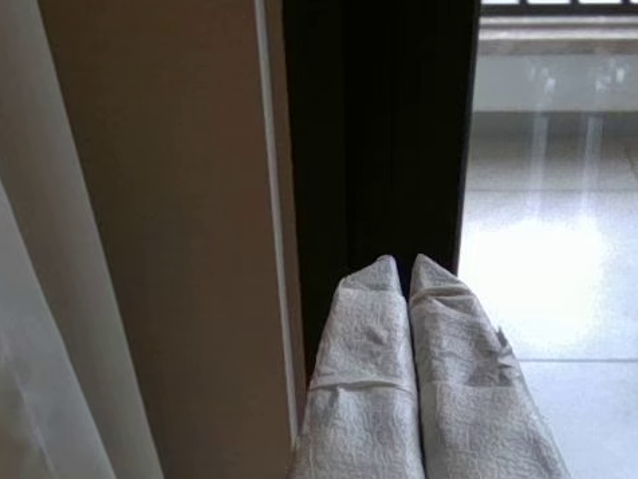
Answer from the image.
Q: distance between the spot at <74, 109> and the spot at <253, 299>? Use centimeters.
Approx. 14.7 centimeters.
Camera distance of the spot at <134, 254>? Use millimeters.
Approx. 499 millimeters.
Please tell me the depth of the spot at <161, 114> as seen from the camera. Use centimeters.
Approx. 44.9 centimeters.
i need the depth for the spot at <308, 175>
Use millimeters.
Approx. 564 millimeters.
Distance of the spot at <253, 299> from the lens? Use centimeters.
Approx. 51.6 centimeters.
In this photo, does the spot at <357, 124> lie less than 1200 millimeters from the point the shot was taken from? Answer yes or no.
Yes.
